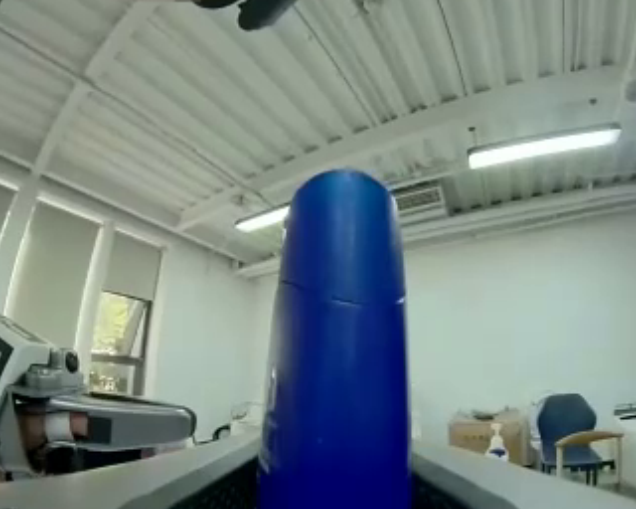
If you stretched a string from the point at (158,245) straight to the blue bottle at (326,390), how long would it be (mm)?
4182
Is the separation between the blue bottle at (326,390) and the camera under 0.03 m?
no
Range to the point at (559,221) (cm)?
262.8
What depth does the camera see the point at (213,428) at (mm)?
3599
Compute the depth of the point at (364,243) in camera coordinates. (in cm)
7.6
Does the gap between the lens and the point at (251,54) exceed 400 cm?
no
